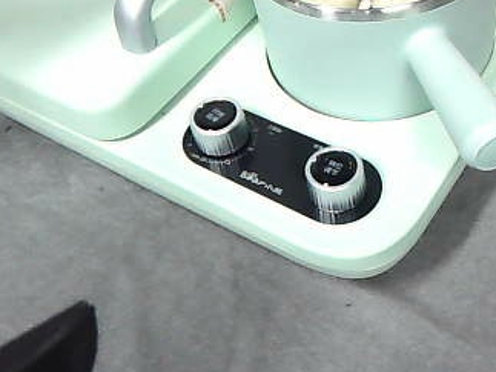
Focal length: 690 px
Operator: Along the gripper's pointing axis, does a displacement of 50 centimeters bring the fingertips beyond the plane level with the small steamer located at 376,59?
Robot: yep
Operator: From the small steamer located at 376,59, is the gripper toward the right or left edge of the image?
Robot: left
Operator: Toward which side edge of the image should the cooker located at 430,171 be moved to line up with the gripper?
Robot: left
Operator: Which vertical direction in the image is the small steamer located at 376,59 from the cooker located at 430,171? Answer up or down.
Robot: up
